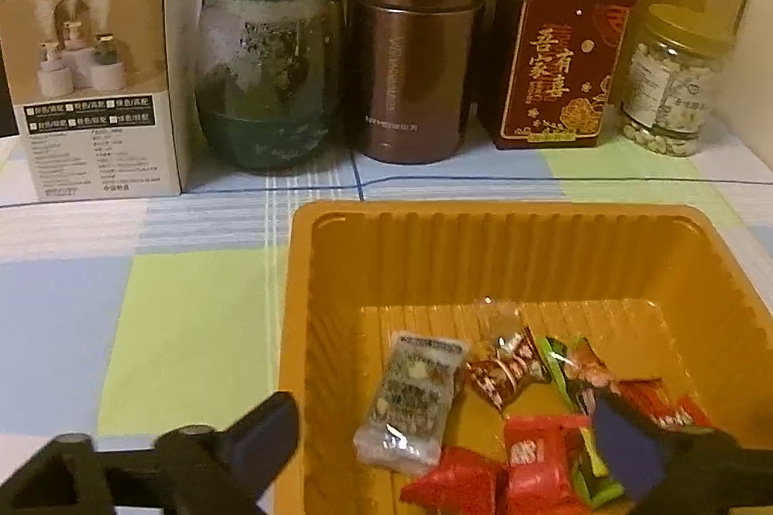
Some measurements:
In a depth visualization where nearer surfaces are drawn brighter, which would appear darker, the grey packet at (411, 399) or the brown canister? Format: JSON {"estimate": "the brown canister"}
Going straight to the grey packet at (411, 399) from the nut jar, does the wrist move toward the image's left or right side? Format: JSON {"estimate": "left"}
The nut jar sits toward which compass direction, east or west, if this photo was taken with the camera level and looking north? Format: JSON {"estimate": "east"}
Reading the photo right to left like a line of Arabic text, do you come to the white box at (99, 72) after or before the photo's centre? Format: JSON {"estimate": "after"}
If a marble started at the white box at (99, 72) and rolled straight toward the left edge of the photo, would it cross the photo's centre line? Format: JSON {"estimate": "no"}
